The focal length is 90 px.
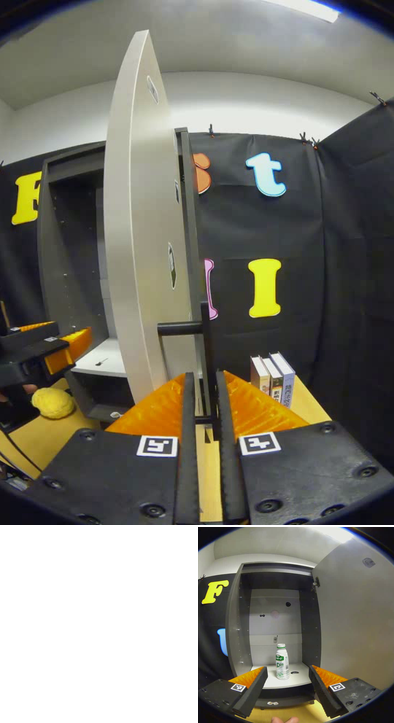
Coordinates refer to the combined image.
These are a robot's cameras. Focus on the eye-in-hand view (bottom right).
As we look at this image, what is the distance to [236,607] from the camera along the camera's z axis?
291 mm

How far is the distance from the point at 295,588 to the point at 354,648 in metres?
0.586

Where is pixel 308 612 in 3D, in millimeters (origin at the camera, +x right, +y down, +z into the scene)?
(74, -84, 492)

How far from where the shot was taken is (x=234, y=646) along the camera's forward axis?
0.832 feet

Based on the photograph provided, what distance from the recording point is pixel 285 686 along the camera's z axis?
27.8 cm

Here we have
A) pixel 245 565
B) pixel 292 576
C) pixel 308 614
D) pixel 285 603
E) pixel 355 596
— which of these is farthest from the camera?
pixel 285 603

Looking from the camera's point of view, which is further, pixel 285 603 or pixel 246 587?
pixel 285 603

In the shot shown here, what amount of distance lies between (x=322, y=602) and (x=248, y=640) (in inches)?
18.61

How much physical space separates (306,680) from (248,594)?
2.111 ft

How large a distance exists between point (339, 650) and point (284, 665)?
24.2 centimetres

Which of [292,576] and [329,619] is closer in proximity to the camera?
[329,619]

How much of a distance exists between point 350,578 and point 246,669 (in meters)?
0.599

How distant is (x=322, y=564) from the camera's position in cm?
30.1

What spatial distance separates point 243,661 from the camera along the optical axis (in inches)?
12.39

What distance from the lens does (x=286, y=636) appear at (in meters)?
0.576

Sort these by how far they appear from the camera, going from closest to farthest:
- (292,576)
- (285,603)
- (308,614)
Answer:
(292,576)
(308,614)
(285,603)

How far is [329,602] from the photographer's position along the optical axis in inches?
11.99

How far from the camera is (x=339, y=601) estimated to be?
0.841 feet

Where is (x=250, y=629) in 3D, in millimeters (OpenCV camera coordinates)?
(-292, 33, 512)

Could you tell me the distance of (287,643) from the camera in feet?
1.880

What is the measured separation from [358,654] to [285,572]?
471 mm

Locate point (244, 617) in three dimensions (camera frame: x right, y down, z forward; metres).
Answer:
(-0.279, -0.046, 0.418)
